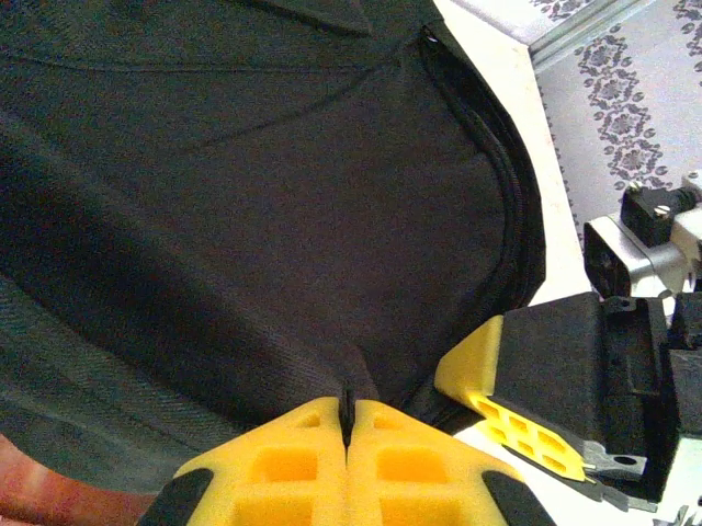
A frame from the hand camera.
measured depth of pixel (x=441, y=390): 7.2 inches
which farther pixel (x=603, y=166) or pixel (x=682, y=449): pixel (x=603, y=166)
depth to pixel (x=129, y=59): 8.2 inches
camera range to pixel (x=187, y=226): 7.7 inches
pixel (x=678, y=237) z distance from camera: 7.1 inches
